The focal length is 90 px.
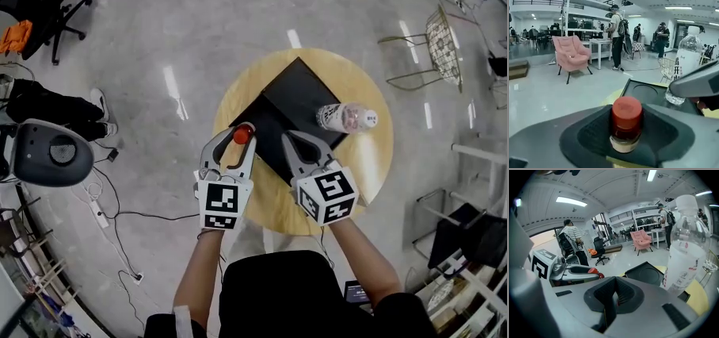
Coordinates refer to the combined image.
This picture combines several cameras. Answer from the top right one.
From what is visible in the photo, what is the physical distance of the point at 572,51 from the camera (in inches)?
73.76

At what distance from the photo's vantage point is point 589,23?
2137mm

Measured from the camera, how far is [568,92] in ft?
4.99

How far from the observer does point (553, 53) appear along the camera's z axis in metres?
2.43

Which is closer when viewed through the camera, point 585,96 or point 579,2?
point 585,96

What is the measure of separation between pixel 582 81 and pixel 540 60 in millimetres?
1668

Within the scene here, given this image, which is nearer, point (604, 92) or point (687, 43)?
point (687, 43)

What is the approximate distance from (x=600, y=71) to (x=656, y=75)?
1.48 meters

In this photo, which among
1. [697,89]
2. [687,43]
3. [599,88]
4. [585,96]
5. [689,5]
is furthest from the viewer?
[689,5]

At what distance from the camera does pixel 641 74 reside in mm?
2313

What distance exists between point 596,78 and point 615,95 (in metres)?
1.60

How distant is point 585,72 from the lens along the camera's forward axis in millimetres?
2134

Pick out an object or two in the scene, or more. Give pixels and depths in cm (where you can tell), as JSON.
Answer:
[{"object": "white cap", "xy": [693, 30], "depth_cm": 14.6}, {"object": "small bottle", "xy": [626, 124]}]

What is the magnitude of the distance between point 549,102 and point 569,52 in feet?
3.71

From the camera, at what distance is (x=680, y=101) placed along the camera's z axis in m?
0.24

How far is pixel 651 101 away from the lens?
269mm

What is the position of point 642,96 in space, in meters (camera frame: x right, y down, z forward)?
(0.089, 0.043, 0.284)

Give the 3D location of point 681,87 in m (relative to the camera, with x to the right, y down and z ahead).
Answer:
(0.100, 0.010, 0.118)
